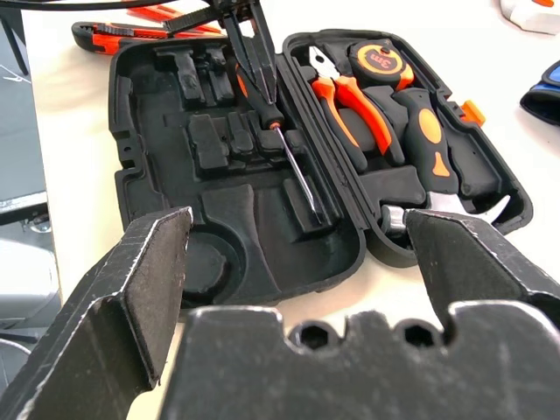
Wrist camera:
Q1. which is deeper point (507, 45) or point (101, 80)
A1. Point (507, 45).

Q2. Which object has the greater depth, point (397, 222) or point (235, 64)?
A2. Point (235, 64).

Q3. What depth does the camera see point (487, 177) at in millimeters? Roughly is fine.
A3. About 274 millimetres.

